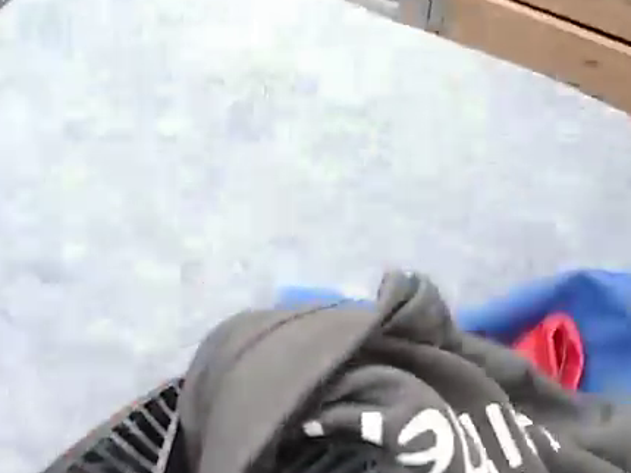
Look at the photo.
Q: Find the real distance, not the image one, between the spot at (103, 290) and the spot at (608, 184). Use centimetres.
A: Straight line: 27.1 centimetres.
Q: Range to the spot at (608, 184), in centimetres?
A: 37.0 centimetres or so.
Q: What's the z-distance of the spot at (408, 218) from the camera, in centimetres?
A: The depth is 35.7 centimetres.
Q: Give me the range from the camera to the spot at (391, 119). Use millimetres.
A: Around 385 millimetres.
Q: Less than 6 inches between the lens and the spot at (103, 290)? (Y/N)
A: N
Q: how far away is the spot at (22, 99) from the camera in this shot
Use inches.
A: Somewhere near 15.0 inches.
